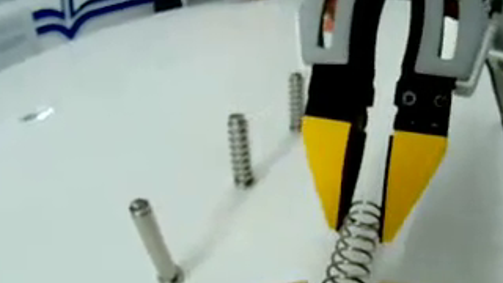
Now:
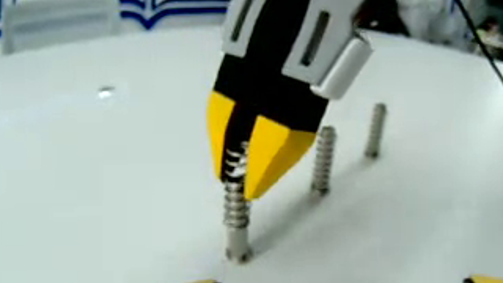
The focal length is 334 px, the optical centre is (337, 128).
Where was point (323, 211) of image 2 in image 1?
[255, 205]
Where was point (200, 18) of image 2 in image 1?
[122, 13]
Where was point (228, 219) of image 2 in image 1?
[148, 244]
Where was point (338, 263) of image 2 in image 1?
[278, 262]
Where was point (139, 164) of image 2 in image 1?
[65, 194]
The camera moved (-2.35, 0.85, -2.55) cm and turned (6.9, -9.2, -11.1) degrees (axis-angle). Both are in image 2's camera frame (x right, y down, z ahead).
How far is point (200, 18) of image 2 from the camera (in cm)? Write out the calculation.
Match in image 1: (122, 13)
Lens distortion: too large to triangulate
Estimated depth ≈ 224.4 cm
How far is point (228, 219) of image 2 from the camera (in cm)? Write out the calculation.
Match in image 1: (148, 244)
Lens distortion: too large to triangulate
Estimated depth ≈ 17.8 cm
